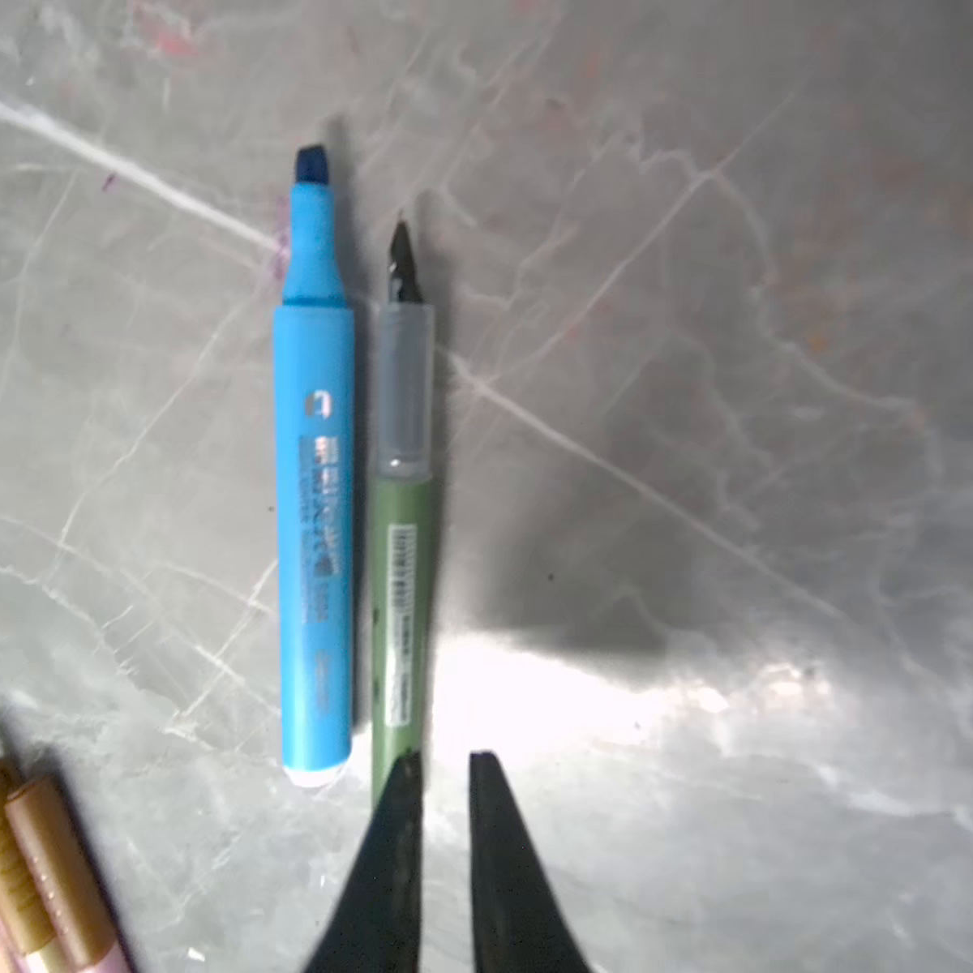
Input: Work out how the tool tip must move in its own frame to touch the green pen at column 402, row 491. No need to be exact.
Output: Left 1 cm, then up 3 cm, then forward 3 cm.
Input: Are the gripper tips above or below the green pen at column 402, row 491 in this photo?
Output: Below.
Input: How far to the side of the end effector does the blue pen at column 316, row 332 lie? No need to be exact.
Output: Left 2 cm.
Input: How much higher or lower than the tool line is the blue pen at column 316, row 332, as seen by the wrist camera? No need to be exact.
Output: Up 6 cm.
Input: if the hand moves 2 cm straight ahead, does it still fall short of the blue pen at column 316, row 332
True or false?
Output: True.
